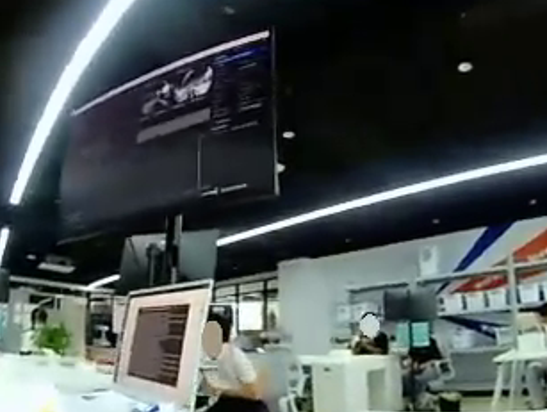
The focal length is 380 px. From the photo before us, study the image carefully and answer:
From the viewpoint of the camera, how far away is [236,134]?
68.8 cm

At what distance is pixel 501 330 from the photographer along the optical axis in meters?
4.018

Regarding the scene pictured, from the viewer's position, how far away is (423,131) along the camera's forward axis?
3.248 metres

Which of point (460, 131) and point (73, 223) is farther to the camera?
point (460, 131)

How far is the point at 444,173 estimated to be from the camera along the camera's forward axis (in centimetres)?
369.9

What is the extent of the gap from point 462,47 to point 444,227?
11.086 ft

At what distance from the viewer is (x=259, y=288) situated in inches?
224.60

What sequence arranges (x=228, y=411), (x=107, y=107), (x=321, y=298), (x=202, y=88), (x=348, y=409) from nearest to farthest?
(x=202, y=88) → (x=107, y=107) → (x=228, y=411) → (x=348, y=409) → (x=321, y=298)

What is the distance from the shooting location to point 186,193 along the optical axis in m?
0.703

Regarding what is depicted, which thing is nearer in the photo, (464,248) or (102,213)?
(102,213)

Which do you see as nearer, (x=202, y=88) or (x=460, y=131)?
(x=202, y=88)

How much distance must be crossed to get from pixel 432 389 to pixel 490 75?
3383mm

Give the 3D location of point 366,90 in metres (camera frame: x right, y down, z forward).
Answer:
(0.696, -0.941, 2.851)

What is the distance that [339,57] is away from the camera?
2.575 m

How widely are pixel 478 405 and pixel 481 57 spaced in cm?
367.1

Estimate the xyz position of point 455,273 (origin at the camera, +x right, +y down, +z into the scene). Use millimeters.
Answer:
(2501, 906, 4714)

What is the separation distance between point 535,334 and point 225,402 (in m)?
2.446

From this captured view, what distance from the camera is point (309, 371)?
3.506 metres

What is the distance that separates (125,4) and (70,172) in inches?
50.78

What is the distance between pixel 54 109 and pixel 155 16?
3.246ft

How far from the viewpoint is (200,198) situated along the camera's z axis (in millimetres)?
693

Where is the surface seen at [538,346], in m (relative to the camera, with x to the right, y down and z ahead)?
(2.087, 1.084, 2.290)

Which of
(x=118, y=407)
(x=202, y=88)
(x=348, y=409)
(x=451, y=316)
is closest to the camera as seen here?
(x=118, y=407)
